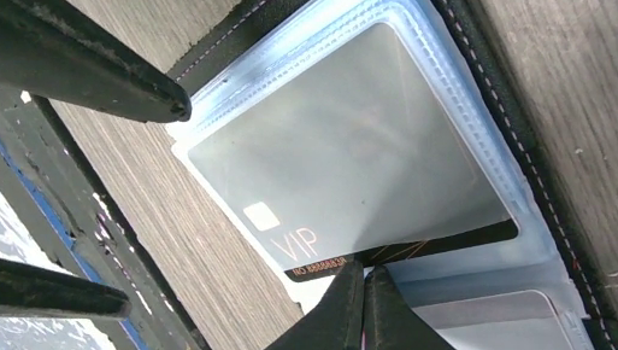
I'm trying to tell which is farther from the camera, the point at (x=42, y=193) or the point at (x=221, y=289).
The point at (x=42, y=193).

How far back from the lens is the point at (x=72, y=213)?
Approx. 0.277m.

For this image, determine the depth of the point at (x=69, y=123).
Approx. 0.237m.

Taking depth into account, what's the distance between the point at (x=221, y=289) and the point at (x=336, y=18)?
Approx. 0.140m.

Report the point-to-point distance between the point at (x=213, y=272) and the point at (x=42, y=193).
Approx. 0.126m.

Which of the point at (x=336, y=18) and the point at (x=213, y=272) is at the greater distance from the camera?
The point at (x=213, y=272).

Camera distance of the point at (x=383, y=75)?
Approx. 0.107m.

